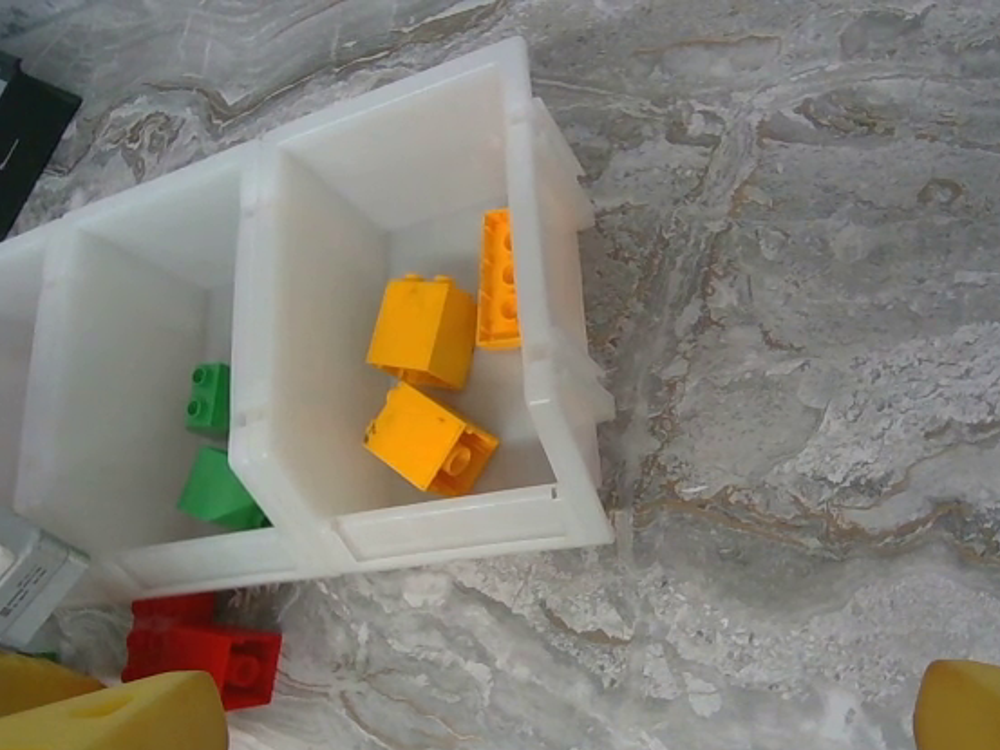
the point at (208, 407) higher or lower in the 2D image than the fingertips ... higher
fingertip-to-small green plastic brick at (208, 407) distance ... 31 centimetres
